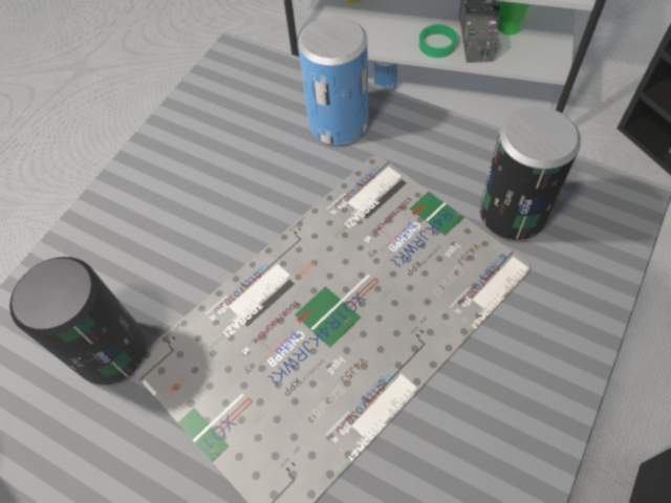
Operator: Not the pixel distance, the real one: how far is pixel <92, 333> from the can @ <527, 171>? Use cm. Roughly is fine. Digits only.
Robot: 37
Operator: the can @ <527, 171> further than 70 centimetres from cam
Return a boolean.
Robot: False
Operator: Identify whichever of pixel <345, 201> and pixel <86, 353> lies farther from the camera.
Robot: pixel <345, 201>
